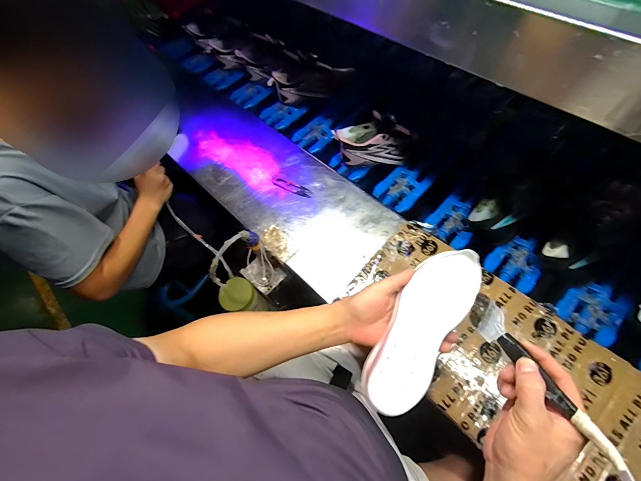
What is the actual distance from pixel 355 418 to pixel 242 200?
1.641 ft

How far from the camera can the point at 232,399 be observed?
0.901ft

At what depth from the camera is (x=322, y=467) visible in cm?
27.8

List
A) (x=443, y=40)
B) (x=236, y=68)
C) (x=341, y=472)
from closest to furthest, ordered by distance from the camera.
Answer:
(x=341, y=472) < (x=443, y=40) < (x=236, y=68)

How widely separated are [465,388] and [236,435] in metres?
0.38

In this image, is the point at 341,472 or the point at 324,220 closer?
the point at 341,472

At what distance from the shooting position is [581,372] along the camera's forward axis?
1.502 feet

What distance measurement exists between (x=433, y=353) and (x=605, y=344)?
355mm

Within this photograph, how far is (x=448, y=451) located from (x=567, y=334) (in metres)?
0.39

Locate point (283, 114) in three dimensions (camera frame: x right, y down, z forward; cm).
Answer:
(-10.7, -35.9, 85.3)

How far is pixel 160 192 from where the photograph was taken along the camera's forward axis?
714 millimetres

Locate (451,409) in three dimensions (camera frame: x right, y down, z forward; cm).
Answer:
(20.3, 26.1, 46.3)

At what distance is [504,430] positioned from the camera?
11.38 inches

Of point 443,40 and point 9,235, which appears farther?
point 9,235

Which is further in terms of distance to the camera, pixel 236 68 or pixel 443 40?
pixel 236 68

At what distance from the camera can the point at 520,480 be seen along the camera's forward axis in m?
0.27

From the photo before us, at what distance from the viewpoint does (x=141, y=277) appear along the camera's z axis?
0.78 meters

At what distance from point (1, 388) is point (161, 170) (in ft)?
2.10

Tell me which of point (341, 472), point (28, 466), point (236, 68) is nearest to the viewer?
point (28, 466)

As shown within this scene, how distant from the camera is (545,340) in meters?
0.48

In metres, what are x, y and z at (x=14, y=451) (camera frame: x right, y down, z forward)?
(-0.163, 0.112, 0.159)

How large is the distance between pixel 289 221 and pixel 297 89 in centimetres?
41.1

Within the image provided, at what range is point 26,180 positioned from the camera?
0.49m
